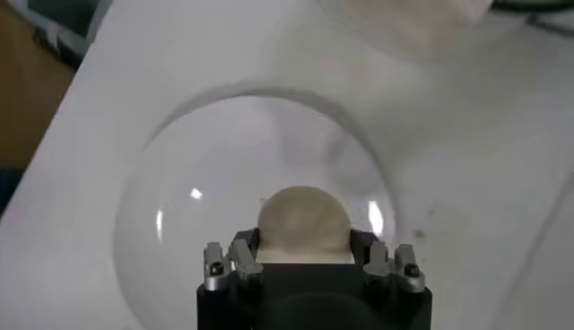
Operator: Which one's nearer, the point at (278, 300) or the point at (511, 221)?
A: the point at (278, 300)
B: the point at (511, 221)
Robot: A
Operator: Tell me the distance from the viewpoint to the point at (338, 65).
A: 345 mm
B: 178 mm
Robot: A
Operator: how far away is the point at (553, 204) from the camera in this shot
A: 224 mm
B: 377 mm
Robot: B
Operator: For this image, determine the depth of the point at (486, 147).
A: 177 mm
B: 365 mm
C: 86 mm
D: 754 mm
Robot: B
